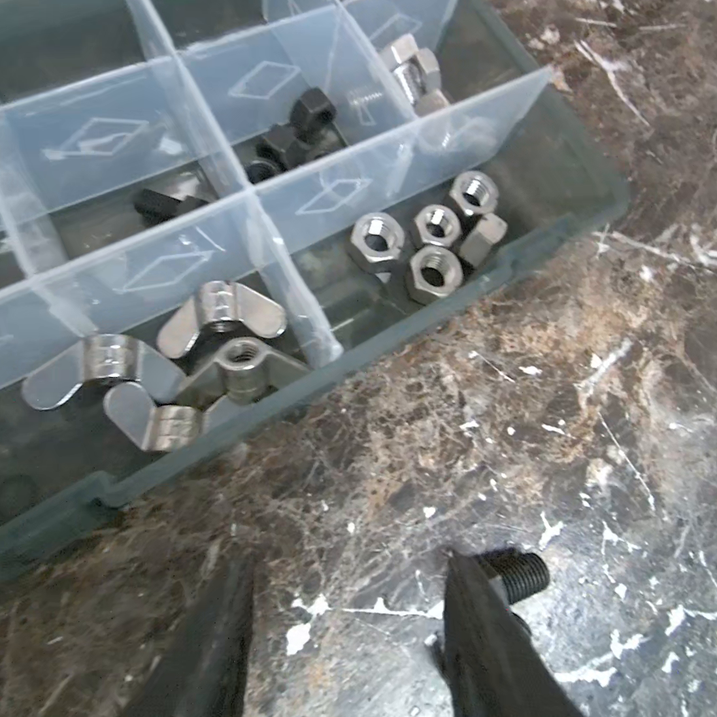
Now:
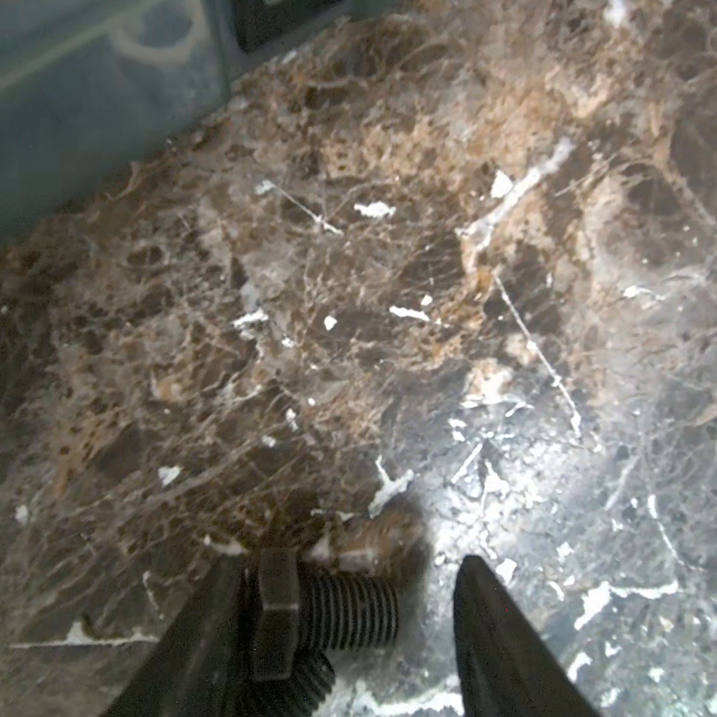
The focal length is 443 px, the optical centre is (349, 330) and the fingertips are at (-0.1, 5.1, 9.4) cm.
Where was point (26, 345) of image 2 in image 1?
[354, 431]
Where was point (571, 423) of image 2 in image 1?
[648, 501]
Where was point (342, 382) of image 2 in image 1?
[519, 466]
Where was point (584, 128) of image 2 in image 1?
[636, 333]
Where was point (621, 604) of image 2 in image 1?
[692, 621]
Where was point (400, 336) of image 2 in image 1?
[549, 442]
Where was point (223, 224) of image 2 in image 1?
[453, 372]
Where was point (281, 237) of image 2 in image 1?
[483, 382]
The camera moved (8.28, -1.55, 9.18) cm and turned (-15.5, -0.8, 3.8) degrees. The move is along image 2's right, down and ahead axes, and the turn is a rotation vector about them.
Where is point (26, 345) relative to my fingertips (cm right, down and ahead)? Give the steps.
Match in image 1: (354, 431)
Lens distortion: small
Corrected for the turn = (354, 431) rotated by (15.5, 0.8, -3.8) degrees = (363, 309)
Parallax in x = 363 - 26 = 337 px
Pixels from centre = 363 - 349 = 14 px
Depth = (focal length * move right - pixels from centre * move ahead) / parallax = (443 * 8.28 - 14 * 9.18) / 337 = (3668.04 - 128.52) / 337 = 3539.52 / 337 = 10.5 cm
Right of the camera = (x - centre x) * depth / focal length = (26 - 349) * 10.5 / 443 = -7.7 cm
Down from the camera = (y - centre y) * depth / focal length = (345 - 330) * 10.5 / 443 = 0.4 cm
Offset = (right, down, depth) - fingertips = (-7.7, 0.4, 10.5) - (-0.1, 5.1, 9.4) = (-7.6, -4.7, 1.1) cm
Between the fingers? no
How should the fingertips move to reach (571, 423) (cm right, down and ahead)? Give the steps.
Match in image 1: (648, 501)
Lens distortion: small
Corrected for the turn = (648, 501) rotated by (15.5, 0.8, -3.8) degrees = (646, 356)
Parallax in x = 646 - 571 = 75 px
Pixels from centre = 646 - 349 = 297 px
Depth = (focal length * move right - pixels from centre * move ahead) / parallax = (443 * 8.28 - 297 * 9.18) / 75 = (3668.04 - 2726.46) / 75 = 941.58 / 75 = 12.6 cm
Right of the camera = (x - centre x) * depth / focal length = (571 - 349) * 12.6 / 443 = 6.3 cm
Down from the camera = (y - centre y) * depth / focal length = (423 - 330) * 12.6 / 443 = 2.6 cm
Offset = (right, down, depth) - fingertips = (6.3, 2.6, 12.6) - (-0.1, 5.1, 9.4) = (6.4, -2.5, 3.2) cm
Between the fingers? no
